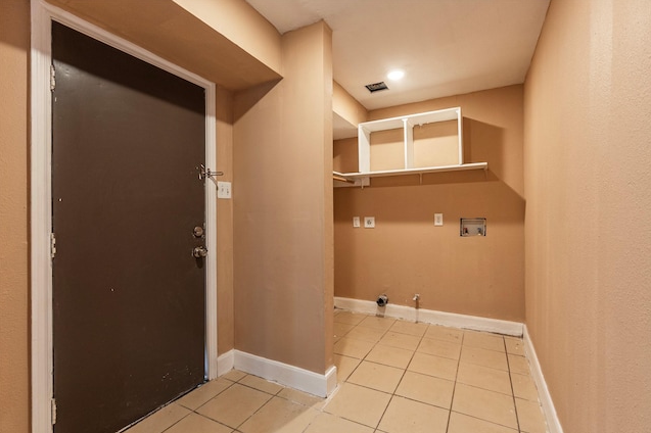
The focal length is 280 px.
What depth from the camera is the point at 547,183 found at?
5.67 ft

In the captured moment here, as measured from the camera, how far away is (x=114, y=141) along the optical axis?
155 cm

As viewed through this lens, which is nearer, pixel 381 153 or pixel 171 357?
pixel 171 357

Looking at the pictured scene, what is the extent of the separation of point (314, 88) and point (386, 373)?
214 cm

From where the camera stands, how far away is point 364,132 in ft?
10.7

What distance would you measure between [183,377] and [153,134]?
1.61 meters

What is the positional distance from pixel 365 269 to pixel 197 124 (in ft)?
7.88

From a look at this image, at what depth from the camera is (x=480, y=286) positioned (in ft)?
9.49

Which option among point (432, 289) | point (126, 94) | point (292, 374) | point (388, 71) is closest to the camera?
point (126, 94)

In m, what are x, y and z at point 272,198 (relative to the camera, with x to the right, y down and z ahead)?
(-0.39, -0.13, 2.06)

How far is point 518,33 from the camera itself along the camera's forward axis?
2.02 m

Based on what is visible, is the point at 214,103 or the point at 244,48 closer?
the point at 244,48

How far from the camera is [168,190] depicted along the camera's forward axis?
1.81 metres

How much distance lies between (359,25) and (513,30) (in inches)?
43.4

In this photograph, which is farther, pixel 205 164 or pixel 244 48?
pixel 205 164

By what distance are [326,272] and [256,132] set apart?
118 centimetres

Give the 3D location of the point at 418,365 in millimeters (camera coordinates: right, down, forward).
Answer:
(743, 1189, 2243)

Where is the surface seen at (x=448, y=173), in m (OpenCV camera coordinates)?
(1.32, -0.47, 3.01)

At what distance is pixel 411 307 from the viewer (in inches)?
125

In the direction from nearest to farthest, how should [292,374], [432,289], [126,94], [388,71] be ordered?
1. [126,94]
2. [292,374]
3. [388,71]
4. [432,289]

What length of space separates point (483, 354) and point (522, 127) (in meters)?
2.16

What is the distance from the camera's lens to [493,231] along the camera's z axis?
2.84m

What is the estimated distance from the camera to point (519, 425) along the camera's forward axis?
160 cm
